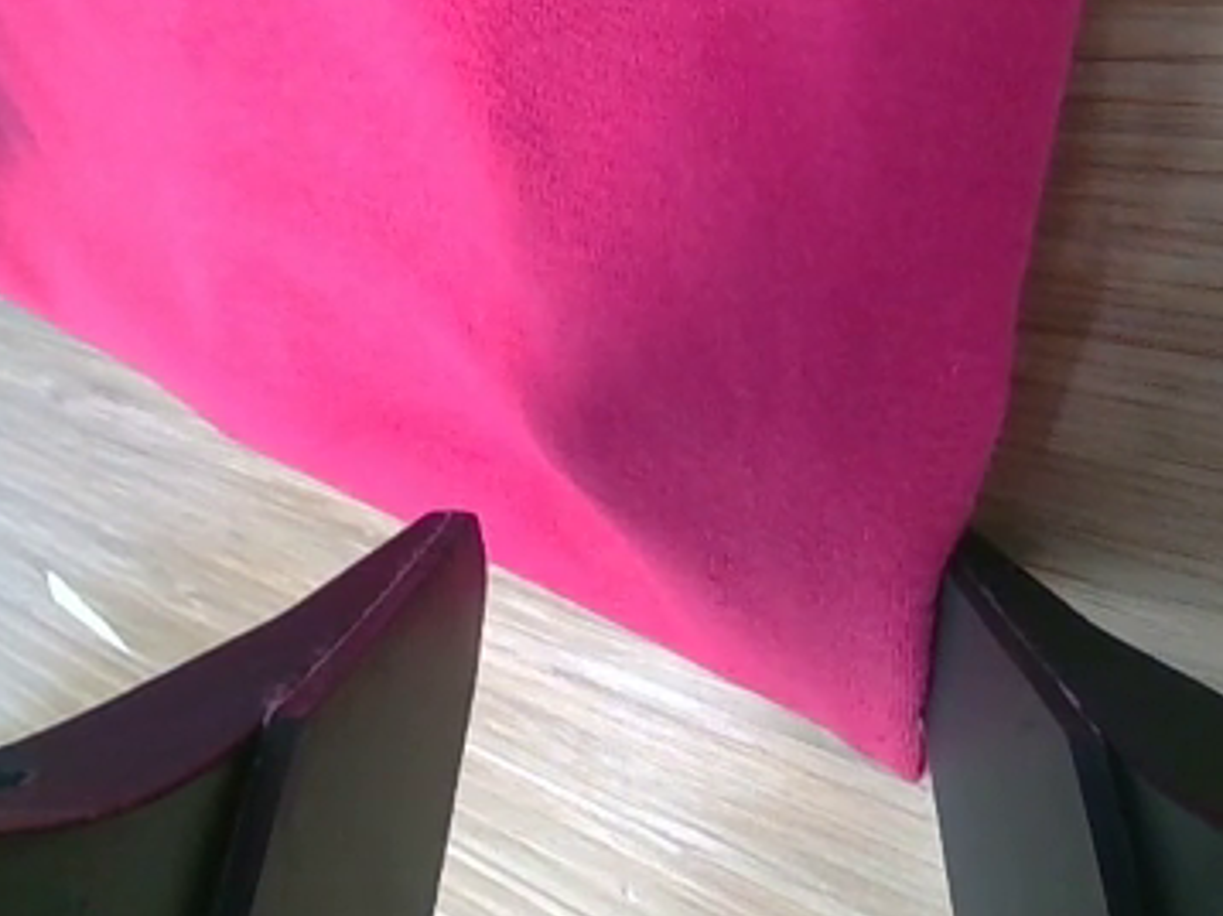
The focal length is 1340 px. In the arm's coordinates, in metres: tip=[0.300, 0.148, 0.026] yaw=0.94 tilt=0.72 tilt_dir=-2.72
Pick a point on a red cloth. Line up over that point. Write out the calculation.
Red cloth: at (479, 15)
Going straight down, the gripper lands at: (690, 549)
Error right in the image ≈ -0.023 m
Error up in the image ≈ 0.056 m
Image right, in the arm's axes = (cos(yaw), sin(yaw)) = (cos(0.94), sin(0.94)) = (0.590, 0.808)
Image up, in the arm's axes = (-sin(yaw), cos(yaw)) = (-0.808, 0.590)
Move = error right × image right + error up × image up = -0.023 × (0.590, 0.808) + 0.056 × (-0.808, 0.590) = (-0.059, 0.014) m
Goal = tip + move = (0.300, 0.148) + (-0.059, 0.014) = (0.241, 0.162) m
Length of the move = √((-0.059)² + 0.014²) = 0.061 m
Already lined up (within 0.02 m)? 0.061 ≥ 0.02, so no
